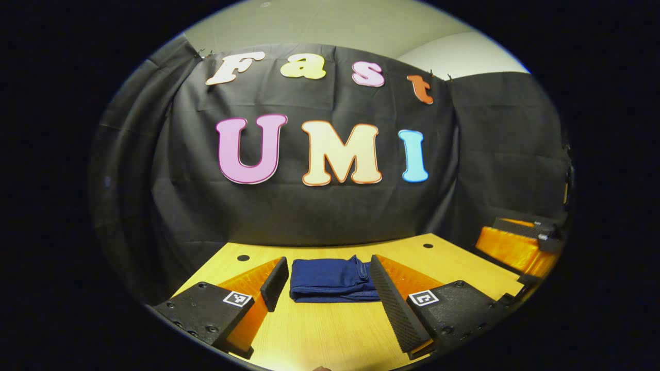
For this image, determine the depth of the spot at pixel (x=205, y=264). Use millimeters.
450

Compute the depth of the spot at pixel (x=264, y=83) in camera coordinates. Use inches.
22

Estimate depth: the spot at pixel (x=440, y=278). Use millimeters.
379

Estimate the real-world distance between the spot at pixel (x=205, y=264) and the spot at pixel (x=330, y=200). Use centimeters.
61

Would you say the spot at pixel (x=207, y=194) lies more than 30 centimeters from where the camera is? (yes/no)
Yes

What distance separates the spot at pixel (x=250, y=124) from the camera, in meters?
0.56

